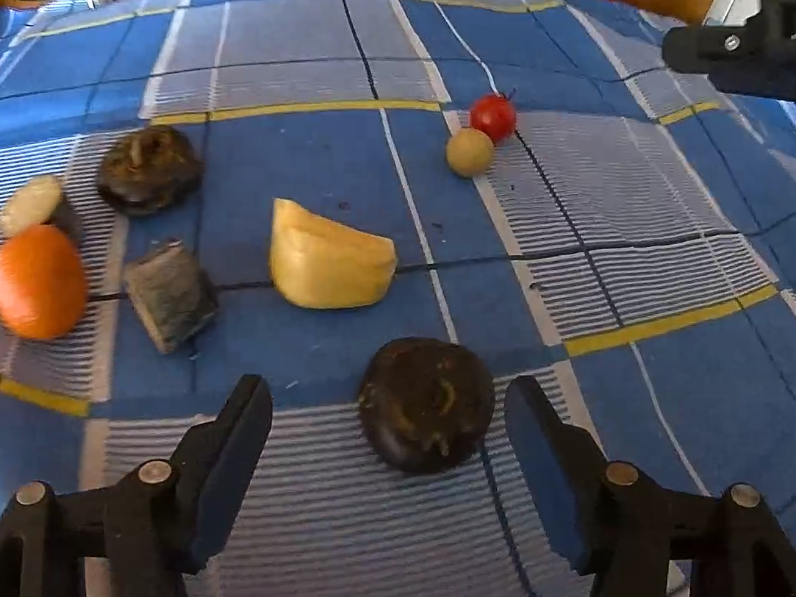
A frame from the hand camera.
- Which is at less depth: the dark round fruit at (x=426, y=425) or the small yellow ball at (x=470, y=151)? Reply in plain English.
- The nearer one is the dark round fruit.
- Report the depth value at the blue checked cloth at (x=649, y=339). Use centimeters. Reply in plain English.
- Its depth is about 17.5 centimetres.
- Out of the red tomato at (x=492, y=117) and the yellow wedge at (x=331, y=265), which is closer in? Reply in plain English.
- The yellow wedge is closer.
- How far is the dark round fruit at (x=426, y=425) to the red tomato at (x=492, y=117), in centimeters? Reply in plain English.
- approx 16.7 centimetres
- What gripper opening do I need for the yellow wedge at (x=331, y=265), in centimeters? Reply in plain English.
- Roughly 4.5 centimetres.
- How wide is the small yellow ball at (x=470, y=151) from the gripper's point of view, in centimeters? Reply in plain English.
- Best guess: 2.4 centimetres.
